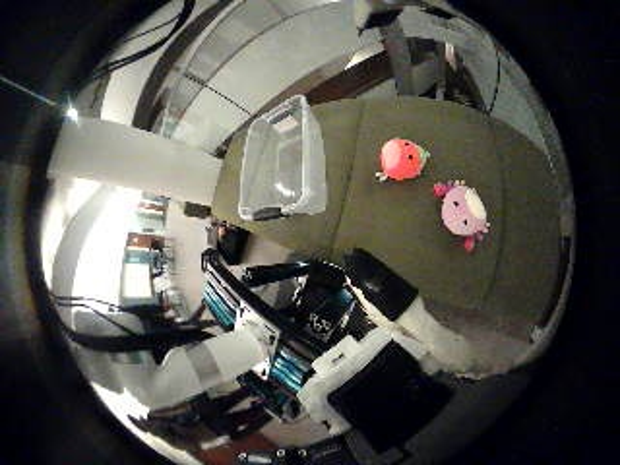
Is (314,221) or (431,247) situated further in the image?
(314,221)

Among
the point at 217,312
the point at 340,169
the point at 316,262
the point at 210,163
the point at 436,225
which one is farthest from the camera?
the point at 210,163

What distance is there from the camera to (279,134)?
627mm

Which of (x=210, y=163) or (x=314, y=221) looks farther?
(x=210, y=163)

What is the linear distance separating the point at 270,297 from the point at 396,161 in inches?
54.24

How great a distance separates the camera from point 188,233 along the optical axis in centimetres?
296.2

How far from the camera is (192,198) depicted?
3.924 ft

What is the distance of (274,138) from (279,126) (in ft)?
0.273

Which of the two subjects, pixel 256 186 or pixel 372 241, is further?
pixel 256 186

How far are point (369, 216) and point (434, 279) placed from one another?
0.946ft

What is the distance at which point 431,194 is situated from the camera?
0.348m

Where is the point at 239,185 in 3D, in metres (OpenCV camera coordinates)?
(-0.462, -0.296, 0.894)

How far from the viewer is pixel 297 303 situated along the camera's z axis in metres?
0.672

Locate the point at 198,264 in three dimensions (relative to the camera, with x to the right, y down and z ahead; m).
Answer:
(-2.148, 0.693, 2.374)

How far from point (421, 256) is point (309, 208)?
0.370 m

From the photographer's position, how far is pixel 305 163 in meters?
0.373

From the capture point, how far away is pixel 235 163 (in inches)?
38.28

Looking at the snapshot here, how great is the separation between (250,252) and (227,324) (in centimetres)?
116.5

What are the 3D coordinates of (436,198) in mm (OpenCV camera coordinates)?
(386, -92, 338)

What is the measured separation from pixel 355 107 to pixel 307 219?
550mm

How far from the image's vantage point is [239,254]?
4.963 ft

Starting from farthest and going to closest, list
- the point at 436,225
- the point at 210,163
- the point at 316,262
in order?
the point at 210,163
the point at 316,262
the point at 436,225

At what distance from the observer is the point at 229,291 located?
1.190 ft
